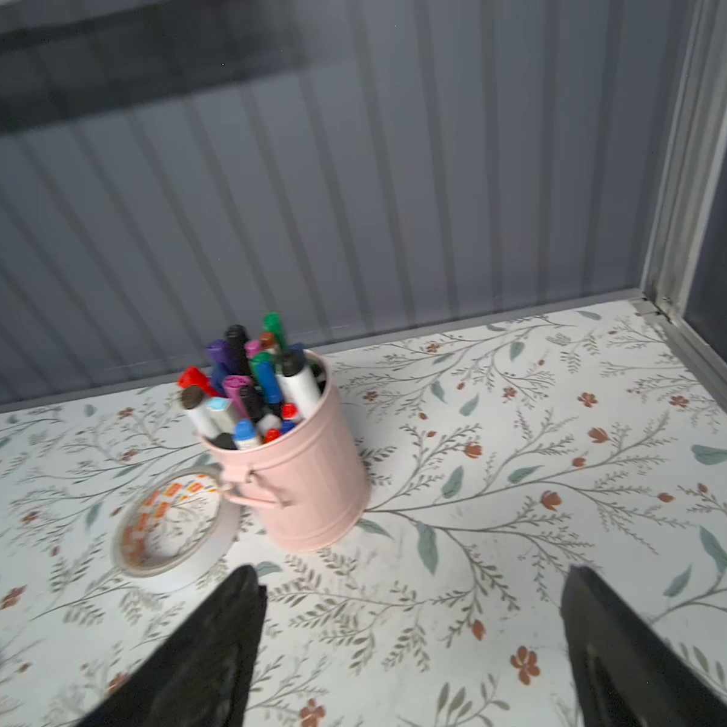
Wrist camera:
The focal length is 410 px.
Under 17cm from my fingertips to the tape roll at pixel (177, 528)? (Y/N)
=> N
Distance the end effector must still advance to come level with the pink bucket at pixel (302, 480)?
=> 14.4cm
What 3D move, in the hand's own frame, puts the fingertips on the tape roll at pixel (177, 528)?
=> 20.8cm left, 19.3cm down, 18.8cm forward
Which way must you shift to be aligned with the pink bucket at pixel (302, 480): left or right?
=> Left
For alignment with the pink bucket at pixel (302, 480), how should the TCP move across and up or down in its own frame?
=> 7.7cm left, 10.1cm down
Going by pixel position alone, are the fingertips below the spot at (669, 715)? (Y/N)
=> N
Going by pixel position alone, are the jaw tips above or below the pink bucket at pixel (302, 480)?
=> Below
